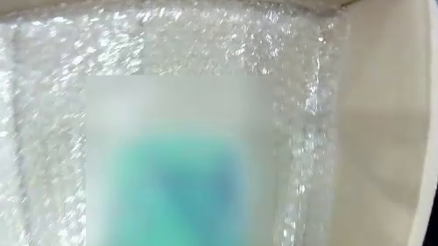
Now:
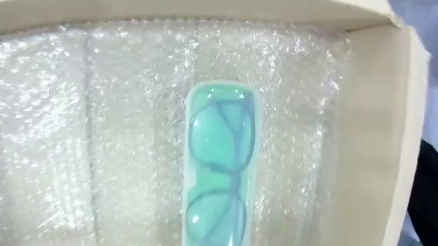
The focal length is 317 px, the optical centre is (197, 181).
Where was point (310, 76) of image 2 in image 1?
[296, 67]
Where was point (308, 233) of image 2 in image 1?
out of view
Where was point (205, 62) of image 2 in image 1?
[153, 52]
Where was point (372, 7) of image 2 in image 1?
out of view
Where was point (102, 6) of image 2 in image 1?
out of view
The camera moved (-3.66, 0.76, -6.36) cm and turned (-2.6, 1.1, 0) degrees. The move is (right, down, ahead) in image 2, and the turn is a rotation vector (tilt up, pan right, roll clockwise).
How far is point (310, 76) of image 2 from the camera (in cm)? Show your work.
Match in image 1: (296, 67)
Lens distortion: too large to triangulate
Estimated depth ≈ 25.0 cm
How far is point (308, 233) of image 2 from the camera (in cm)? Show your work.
Match in image 1: out of view, so can't triangulate
Estimated depth ≈ 29.8 cm
